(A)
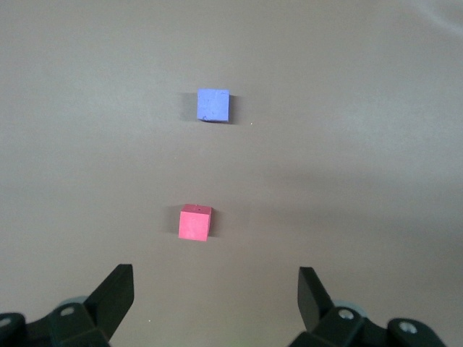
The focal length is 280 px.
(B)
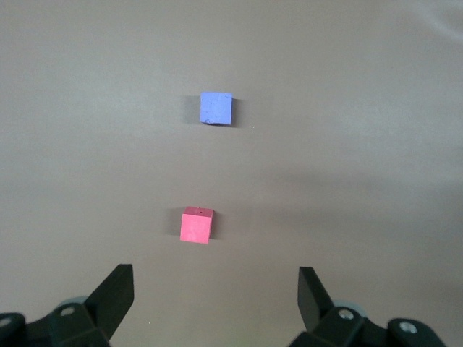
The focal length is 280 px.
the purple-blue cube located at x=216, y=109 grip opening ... 6.1 cm
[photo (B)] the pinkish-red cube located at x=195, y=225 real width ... 6.3 cm
